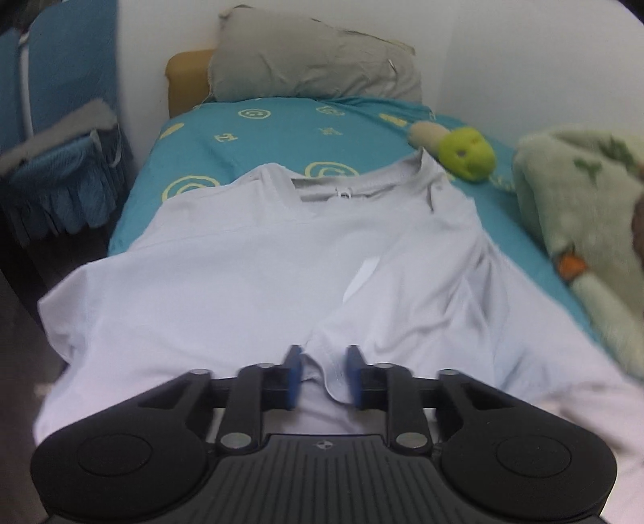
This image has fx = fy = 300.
Which sits closer to the camera, the spot at (96, 217) or the spot at (282, 294), in this frame?
Going with the spot at (282, 294).

what is distance of the spot at (325, 368) to the camera
Looks like 14.0 centimetres.

Tell me how far it is between the spot at (96, 217) and the spot at (132, 410).
roughly 75.3 centimetres

Find the distance between the spot at (366, 76) and the camera.
Its depth is about 74.6 centimetres.

How far is the spot at (417, 438) from me, looking through this camera?
Roughly 6.0 centimetres from the viewpoint.

Assess if the spot at (373, 245) is at a larger distance from the camera than the spot at (132, 410). Write 1 for yes and 0 for no.
1

